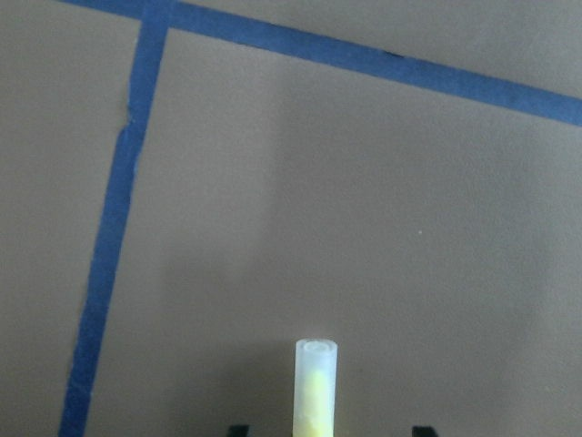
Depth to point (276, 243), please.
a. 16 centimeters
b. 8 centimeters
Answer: a. 16 centimeters
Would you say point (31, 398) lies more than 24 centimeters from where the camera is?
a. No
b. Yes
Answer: a. No
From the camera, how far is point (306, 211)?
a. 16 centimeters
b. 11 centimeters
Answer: a. 16 centimeters
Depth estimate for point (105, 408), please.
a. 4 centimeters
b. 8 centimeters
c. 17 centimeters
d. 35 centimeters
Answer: c. 17 centimeters
